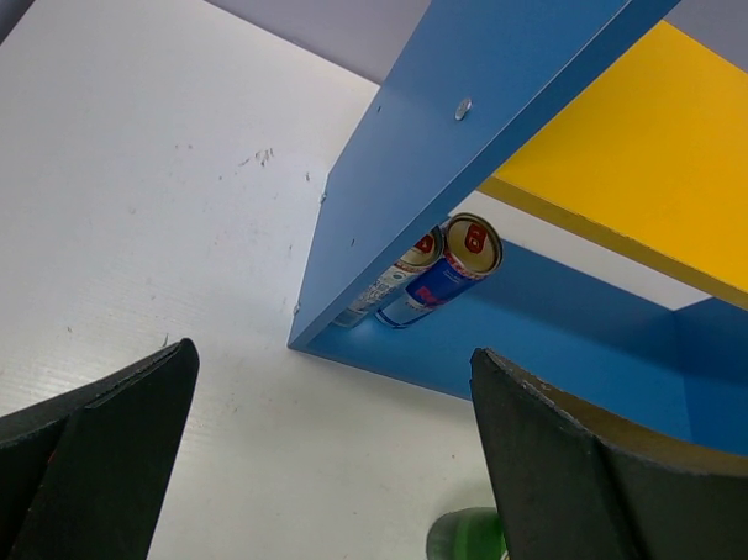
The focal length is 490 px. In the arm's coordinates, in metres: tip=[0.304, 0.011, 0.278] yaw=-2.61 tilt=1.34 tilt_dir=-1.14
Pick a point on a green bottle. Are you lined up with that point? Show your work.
Green bottle: at (470, 551)
Going straight down, the gripper lands at: (209, 457)
Gap right in the image: about 0.190 m
Gap up in the image: about -0.064 m
Image right, in the arm's axes = (cos(yaw), sin(yaw)) = (cos(-2.61), sin(-2.61)) = (-0.862, -0.507)
Image up, in the arm's axes = (-sin(yaw), cos(yaw)) = (0.507, -0.862)
Move = gap right * image right + gap up * image up = 0.190 * (-0.862, -0.507) + (-0.064) * (0.507, -0.862) = (-0.196, -0.041) m
Goal = tip + move = (0.304, 0.011) + (-0.196, -0.041) = (0.108, -0.030) m
Distance to move = sqrt((-0.196)^2 + (-0.041)^2) = 0.200 m
Lined up (within 0.02 m)? 0.200 >= 0.02, so no
